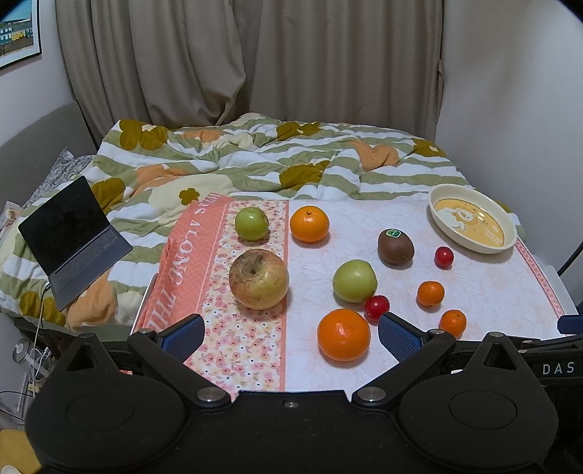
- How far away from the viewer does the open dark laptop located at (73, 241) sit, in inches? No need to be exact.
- around 27 inches
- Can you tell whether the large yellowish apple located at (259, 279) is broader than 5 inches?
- no
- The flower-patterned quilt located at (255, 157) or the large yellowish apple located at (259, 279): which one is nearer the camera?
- the large yellowish apple
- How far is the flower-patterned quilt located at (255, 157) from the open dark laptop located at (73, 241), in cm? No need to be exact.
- around 73 centimetres
